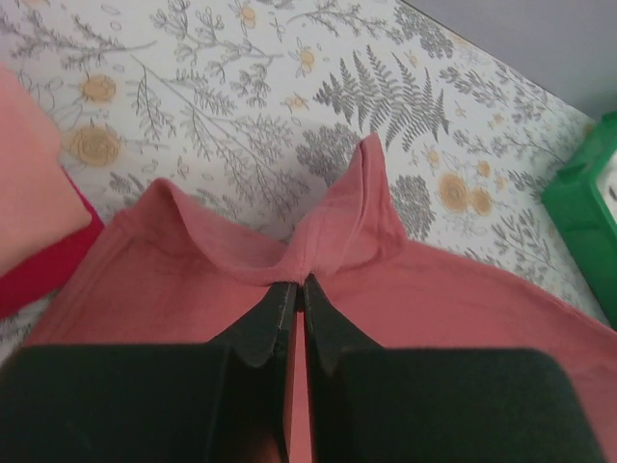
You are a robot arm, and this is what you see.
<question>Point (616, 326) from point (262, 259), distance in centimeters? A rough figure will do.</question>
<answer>~48 centimetres</answer>
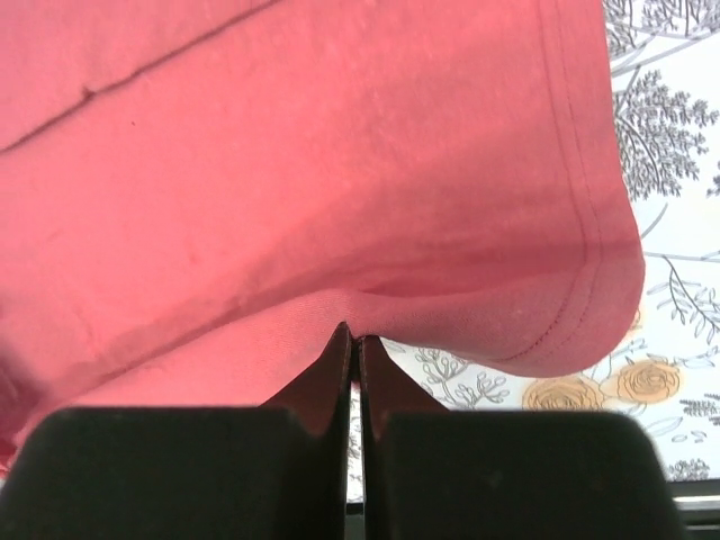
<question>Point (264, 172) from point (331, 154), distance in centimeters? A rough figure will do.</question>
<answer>~3 centimetres</answer>
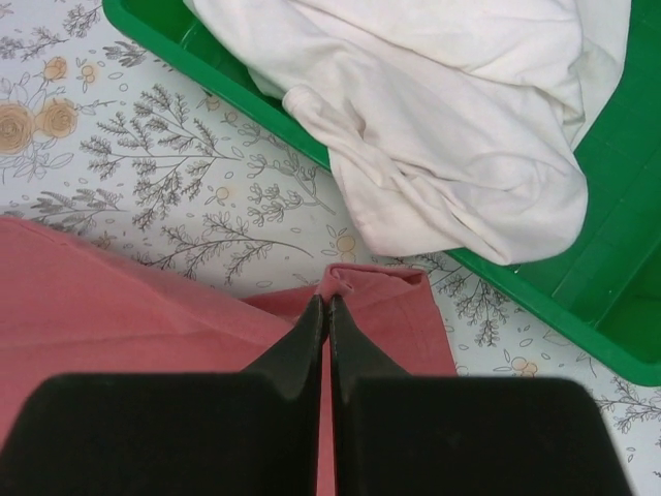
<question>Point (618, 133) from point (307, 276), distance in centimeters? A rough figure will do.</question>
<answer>~22 centimetres</answer>
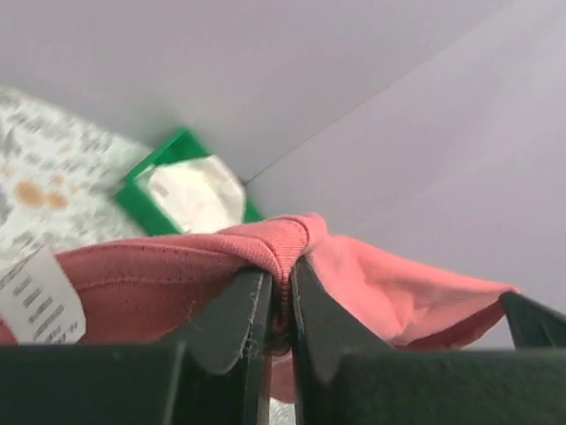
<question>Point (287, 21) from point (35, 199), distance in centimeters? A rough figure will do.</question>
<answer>~48 centimetres</answer>
